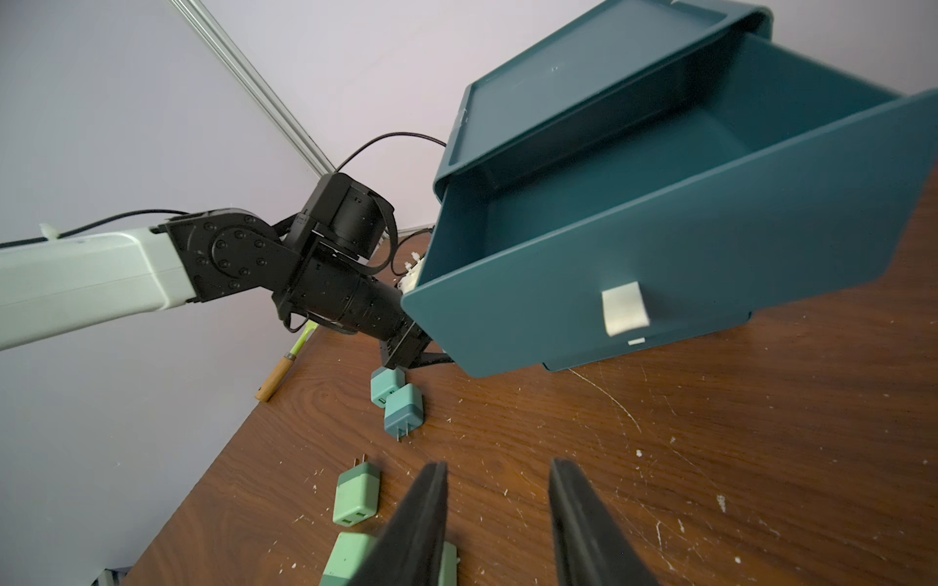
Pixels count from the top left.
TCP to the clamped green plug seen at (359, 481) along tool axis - 16.6 centimeters
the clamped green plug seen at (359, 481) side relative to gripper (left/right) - left
